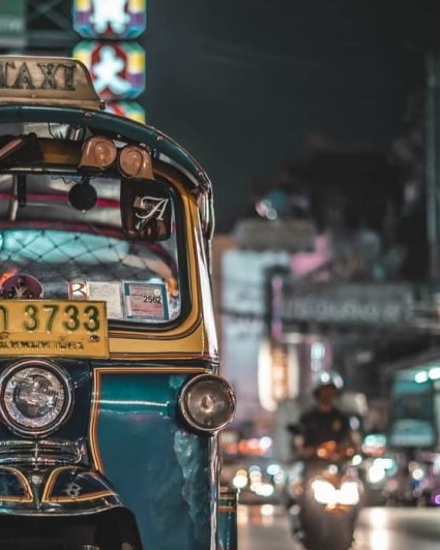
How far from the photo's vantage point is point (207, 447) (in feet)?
17.3

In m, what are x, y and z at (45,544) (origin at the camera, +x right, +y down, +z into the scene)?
(-0.60, 0.93, 4.72)

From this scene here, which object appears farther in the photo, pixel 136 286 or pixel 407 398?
pixel 407 398

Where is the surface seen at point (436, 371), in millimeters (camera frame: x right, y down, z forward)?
(9018, 4041, 58096)

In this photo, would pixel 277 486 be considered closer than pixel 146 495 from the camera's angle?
No

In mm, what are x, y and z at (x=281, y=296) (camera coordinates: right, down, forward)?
(2347, 820, 53551)

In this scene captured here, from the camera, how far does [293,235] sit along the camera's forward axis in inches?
2588

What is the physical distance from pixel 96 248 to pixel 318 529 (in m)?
9.26

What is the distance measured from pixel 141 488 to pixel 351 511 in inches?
404

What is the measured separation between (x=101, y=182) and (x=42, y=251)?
530 millimetres

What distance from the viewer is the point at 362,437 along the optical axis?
1843cm

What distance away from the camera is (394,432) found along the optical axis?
60.2m

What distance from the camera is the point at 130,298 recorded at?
5.72m

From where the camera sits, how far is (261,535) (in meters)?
25.5

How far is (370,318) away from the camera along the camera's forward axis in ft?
166

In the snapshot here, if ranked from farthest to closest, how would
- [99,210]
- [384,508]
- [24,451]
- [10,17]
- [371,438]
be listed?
1. [371,438]
2. [384,508]
3. [10,17]
4. [99,210]
5. [24,451]

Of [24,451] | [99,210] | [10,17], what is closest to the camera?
[24,451]

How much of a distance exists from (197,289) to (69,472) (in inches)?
45.3

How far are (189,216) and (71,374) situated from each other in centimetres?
102

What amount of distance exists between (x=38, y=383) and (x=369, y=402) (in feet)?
222

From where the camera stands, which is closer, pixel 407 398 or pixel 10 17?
pixel 10 17

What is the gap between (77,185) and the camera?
239 inches

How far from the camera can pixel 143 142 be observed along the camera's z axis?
230 inches
